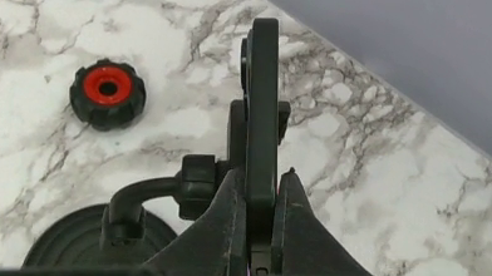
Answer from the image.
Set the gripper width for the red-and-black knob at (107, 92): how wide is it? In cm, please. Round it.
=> about 6 cm
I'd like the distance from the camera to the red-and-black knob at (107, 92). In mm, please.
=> about 397 mm
